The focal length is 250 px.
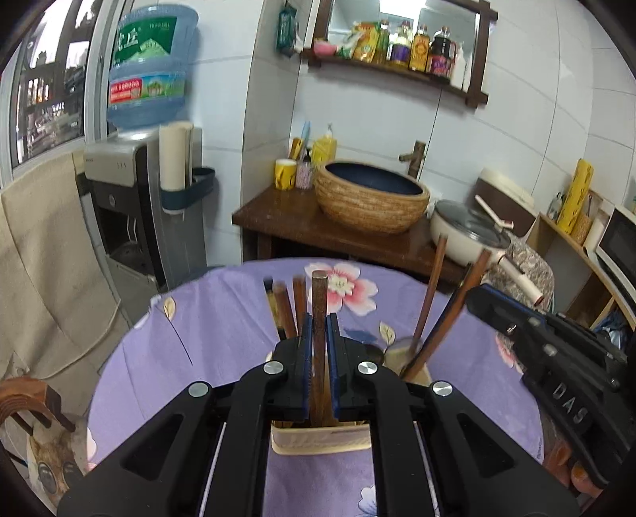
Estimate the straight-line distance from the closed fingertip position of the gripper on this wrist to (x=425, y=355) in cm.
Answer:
10.4

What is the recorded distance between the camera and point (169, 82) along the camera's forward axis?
43.6 centimetres

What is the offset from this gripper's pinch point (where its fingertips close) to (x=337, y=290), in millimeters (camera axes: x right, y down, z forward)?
(40, 33, 354)

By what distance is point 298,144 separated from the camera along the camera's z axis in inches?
36.63

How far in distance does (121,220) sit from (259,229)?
47.0 centimetres

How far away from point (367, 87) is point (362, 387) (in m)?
1.04

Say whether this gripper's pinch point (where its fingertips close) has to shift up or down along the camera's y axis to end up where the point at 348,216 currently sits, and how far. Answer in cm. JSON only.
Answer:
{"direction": "up", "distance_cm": 14.7}

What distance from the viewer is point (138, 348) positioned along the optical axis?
0.29 m

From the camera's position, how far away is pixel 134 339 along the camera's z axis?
300 mm

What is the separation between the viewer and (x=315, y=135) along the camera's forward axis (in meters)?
0.95

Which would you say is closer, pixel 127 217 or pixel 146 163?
pixel 146 163

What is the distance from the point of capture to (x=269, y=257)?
78.8 centimetres

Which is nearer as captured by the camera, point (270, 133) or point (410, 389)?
point (410, 389)

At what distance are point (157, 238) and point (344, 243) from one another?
542mm

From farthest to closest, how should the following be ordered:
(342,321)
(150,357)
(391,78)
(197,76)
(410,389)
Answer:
(391,78) > (197,76) > (342,321) > (150,357) > (410,389)

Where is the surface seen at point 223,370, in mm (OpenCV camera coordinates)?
(-135, 163, 307)

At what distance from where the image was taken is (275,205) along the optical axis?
31.46 inches

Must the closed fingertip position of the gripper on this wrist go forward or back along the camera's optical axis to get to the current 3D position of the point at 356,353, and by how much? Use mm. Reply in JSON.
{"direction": "back", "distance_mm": 40}

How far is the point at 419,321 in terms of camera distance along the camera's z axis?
20.1 cm

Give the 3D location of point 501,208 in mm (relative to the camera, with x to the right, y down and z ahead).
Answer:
(661, -174, 686)

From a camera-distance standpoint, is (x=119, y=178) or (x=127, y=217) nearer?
(x=119, y=178)

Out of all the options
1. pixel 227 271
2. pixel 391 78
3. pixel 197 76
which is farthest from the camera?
pixel 391 78

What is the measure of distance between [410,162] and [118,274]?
1.19 metres

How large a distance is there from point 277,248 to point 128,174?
0.52m

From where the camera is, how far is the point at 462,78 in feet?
2.00

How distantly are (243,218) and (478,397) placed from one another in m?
0.73

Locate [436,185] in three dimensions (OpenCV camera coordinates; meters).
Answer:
(0.512, -0.311, 0.938)
